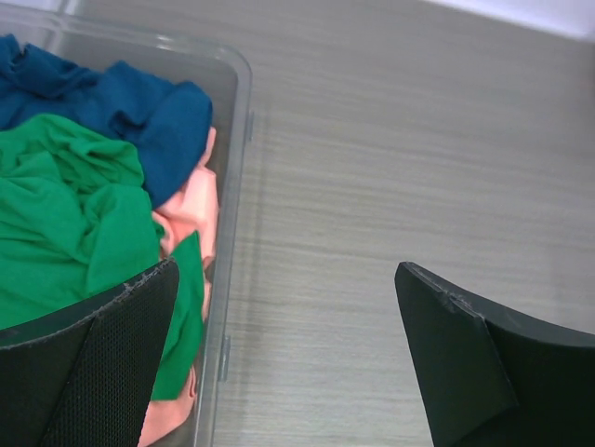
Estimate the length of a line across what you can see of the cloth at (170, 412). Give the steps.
Physical size: about 2.8 cm
Edge pixels: (160, 400), (180, 424)
Size in pixels = sqrt((180 - 160)^2 + (424 - 400)^2) = 31 px
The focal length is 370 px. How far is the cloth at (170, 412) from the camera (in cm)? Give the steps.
Distance from the camera = focal length * physical size / size in pixels = 370 * 2.8 / 31 = 33.4 cm
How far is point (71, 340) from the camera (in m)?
0.077
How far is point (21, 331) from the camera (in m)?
0.079
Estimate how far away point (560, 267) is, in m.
0.475
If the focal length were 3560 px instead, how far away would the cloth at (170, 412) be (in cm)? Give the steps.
Distance from the camera = focal length * physical size / size in pixels = 3560 * 2.8 / 31 = 321.5 cm
